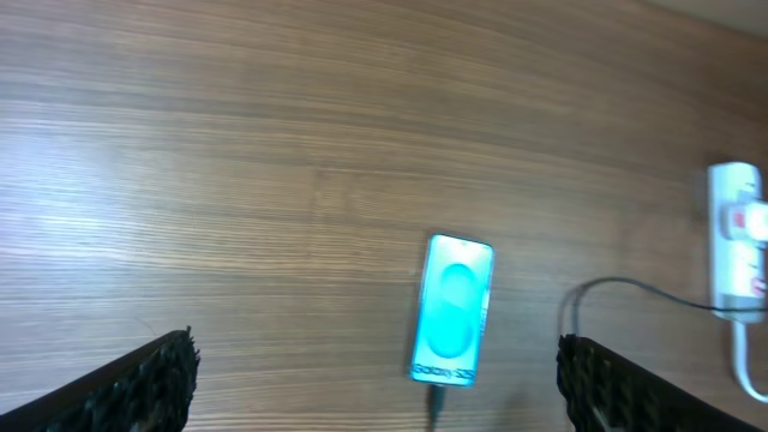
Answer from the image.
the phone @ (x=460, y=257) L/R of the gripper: right
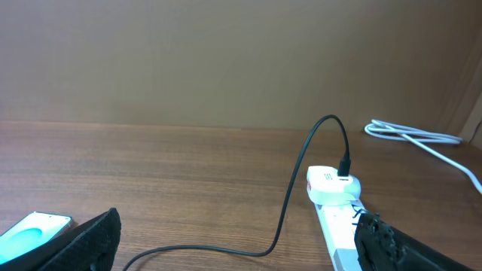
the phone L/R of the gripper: left
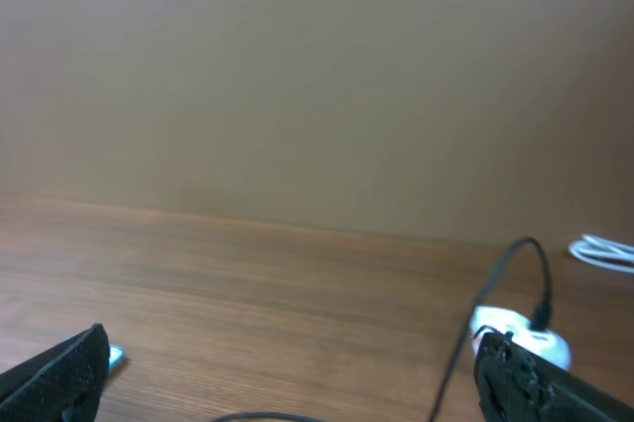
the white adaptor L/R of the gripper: right
